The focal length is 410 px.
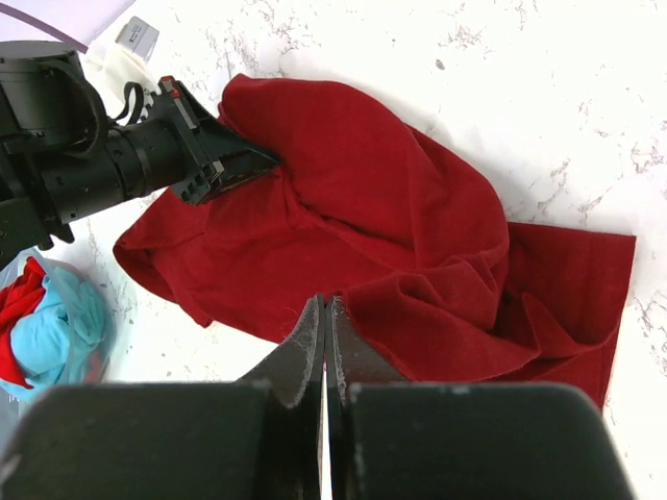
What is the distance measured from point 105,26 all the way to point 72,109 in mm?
522

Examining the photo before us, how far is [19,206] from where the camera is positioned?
0.840ft

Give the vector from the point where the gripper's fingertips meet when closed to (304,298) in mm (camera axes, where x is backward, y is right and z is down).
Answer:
(-253, -24, 26)

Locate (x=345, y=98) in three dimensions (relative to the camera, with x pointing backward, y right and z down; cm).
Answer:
(-36.8, 1.3, -13.8)

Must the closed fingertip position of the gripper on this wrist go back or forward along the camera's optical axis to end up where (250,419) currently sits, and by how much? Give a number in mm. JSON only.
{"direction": "back", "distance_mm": 116}

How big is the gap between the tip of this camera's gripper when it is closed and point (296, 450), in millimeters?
97

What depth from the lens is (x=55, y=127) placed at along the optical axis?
0.26 m

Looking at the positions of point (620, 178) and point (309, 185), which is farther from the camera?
point (309, 185)

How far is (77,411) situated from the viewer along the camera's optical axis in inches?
1.29

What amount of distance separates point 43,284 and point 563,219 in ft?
2.08

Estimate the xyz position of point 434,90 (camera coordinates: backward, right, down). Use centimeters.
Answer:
(-35.2, 8.9, -14.0)

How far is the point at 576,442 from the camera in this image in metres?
0.03

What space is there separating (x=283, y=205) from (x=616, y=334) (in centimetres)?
28.3

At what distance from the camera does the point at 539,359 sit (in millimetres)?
276

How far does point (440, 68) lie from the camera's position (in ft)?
1.15

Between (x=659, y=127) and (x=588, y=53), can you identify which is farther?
(x=588, y=53)

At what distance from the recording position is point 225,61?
1.638ft

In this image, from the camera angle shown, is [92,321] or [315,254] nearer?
[315,254]

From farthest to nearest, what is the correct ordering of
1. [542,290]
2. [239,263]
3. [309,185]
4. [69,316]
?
1. [69,316]
2. [239,263]
3. [309,185]
4. [542,290]

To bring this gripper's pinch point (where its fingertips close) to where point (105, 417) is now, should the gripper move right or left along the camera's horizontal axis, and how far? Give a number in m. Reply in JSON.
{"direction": "left", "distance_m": 0.016}

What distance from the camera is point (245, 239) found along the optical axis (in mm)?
408

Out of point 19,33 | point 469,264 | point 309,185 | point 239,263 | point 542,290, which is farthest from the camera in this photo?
point 19,33

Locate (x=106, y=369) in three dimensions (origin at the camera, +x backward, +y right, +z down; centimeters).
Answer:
(-57.5, -32.0, 16.9)

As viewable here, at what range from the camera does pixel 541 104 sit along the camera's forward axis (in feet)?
1.00

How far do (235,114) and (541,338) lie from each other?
34.9cm

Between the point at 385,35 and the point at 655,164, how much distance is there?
248mm

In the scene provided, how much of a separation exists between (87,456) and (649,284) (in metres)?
0.32
